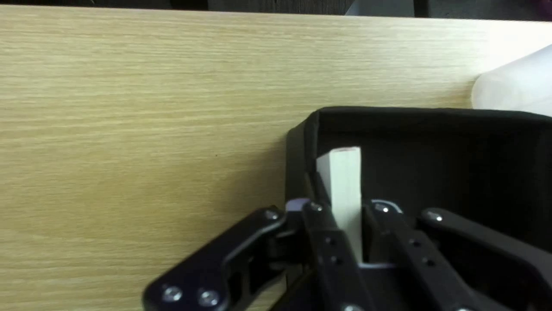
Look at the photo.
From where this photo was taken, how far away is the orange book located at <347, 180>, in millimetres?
139
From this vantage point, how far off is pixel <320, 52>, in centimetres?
24.8
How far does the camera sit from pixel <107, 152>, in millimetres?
219
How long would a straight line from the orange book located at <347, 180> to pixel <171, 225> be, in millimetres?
139
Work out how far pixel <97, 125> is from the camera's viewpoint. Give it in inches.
8.6
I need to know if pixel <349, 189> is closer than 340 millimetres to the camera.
yes
